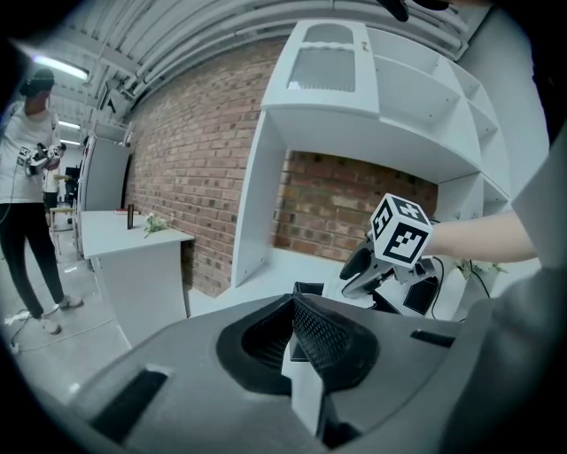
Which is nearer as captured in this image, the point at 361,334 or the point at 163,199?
the point at 361,334

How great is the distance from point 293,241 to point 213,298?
672mm

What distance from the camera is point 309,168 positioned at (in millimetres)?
560

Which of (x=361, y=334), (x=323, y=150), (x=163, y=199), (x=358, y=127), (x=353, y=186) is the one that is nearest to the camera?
(x=361, y=334)

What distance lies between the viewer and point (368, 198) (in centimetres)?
51.5

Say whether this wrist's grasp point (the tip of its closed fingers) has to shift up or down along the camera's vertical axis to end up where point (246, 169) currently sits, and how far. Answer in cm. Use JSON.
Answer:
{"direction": "up", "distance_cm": 19.5}

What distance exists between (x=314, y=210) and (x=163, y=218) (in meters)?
1.099

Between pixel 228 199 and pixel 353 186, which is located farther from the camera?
pixel 228 199

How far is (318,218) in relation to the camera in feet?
1.871

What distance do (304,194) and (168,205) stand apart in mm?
967

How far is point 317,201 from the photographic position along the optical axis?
0.565m

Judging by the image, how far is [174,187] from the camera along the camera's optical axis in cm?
76.5

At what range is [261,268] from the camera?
504 millimetres

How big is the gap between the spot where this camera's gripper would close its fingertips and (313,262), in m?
0.425

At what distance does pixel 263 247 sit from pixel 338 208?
0.351 meters

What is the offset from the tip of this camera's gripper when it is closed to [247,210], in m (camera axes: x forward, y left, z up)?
(0.221, 0.108, 0.096)

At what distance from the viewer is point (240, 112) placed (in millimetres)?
614

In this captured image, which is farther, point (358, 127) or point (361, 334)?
point (358, 127)

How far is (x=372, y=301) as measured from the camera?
0.703 feet

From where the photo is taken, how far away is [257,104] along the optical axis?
0.588m

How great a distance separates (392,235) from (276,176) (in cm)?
42.0

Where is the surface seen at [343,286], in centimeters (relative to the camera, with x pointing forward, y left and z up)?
(24.2, -11.2, -11.8)

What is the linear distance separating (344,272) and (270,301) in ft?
0.775

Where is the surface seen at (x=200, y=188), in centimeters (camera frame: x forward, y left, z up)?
(70.4, 51.7, 23.3)

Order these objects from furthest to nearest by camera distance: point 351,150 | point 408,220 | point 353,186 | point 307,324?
point 353,186 → point 351,150 → point 408,220 → point 307,324

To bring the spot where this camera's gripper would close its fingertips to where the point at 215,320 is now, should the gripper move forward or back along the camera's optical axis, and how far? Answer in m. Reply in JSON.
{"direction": "back", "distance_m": 0.046}

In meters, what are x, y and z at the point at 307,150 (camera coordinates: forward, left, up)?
(0.487, -0.082, 0.307)
